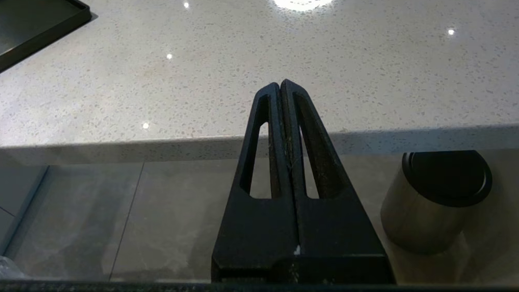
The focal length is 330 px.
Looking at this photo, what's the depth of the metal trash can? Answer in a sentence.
I'd say 78.3 centimetres.
